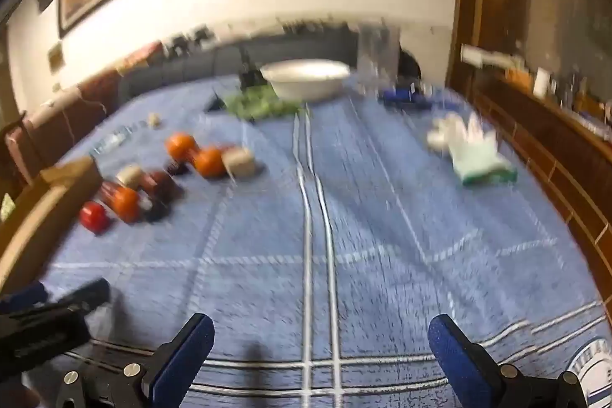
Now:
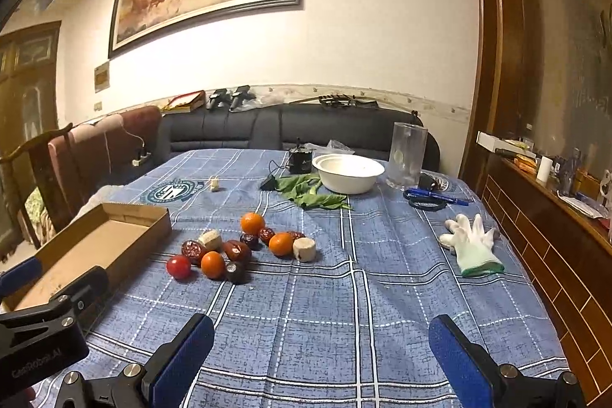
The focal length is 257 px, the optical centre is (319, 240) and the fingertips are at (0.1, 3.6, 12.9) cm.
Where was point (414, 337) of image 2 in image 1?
[401, 274]
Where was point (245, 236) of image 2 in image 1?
[172, 164]
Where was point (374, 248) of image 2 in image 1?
[338, 153]
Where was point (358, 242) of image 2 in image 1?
[316, 147]
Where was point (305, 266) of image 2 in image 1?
[240, 185]
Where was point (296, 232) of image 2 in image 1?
[230, 145]
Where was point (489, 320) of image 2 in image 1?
[510, 245]
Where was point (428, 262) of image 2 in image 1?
[415, 166]
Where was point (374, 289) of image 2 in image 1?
[335, 205]
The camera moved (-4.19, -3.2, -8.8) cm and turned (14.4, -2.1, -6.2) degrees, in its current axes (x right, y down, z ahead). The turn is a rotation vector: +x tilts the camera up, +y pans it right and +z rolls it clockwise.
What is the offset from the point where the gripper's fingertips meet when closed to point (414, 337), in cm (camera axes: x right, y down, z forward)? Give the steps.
Match in image 1: (401, 274)
Lens distortion: too large to triangulate
Depth by eye ~ 22.1 cm
Right of the camera ~ 9.1 cm
Down from the camera ~ 9.2 cm
From the fingertips = (right, down, depth) - fingertips = (9.1, 9.2, 22.1) - (0.1, 3.6, 12.9) = (9.0, 5.6, 9.2) cm
Between the fingers? no
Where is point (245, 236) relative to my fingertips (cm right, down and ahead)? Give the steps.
Match in image 1: (172, 164)
Lens distortion: too large to triangulate
Depth by eye ~ 33.4 cm
Right of the camera ~ -10.0 cm
Down from the camera ~ -0.6 cm
From the fingertips = (right, down, depth) - fingertips = (-10.0, -0.6, 33.4) - (0.1, 3.6, 12.9) = (-10.1, -4.2, 20.5) cm
Between the fingers? no
